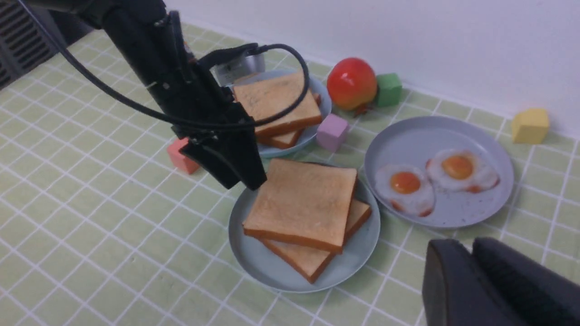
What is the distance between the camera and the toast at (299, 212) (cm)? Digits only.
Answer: 49
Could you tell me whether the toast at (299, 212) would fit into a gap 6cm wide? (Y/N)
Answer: N
